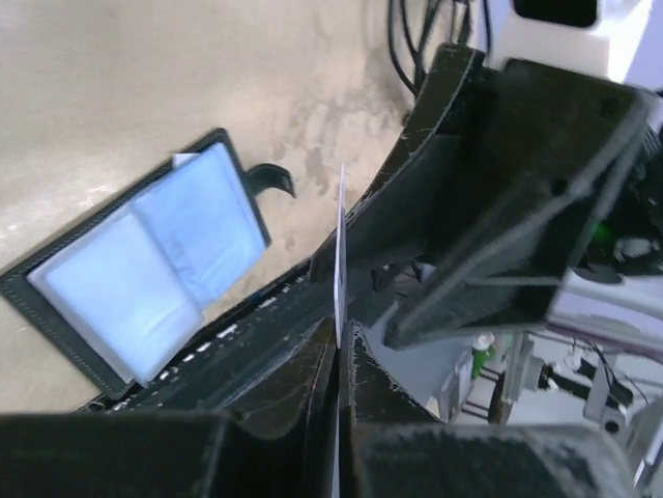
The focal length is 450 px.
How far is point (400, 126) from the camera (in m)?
0.518
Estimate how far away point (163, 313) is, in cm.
28.1
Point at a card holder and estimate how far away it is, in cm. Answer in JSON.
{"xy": [112, 291], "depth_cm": 25.2}
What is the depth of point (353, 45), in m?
0.410
